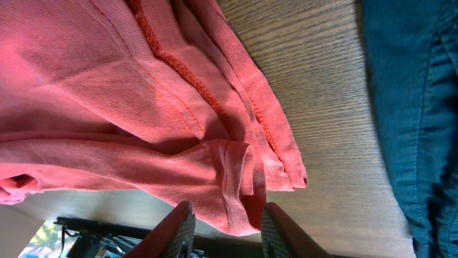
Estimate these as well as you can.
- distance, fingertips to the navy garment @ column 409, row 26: 9 centimeters.
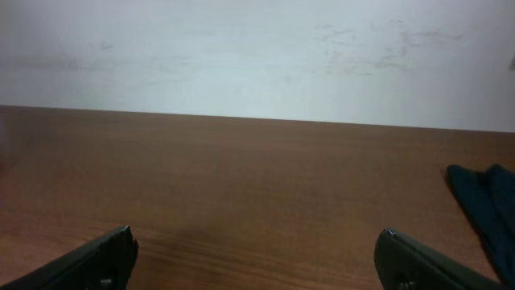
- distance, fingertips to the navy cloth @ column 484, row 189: 43 centimeters.
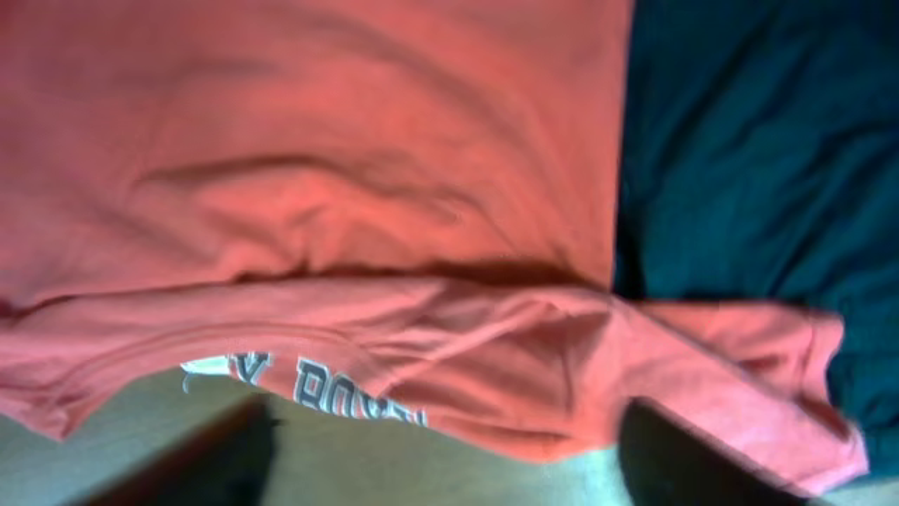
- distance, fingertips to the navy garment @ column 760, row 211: 28 centimeters.
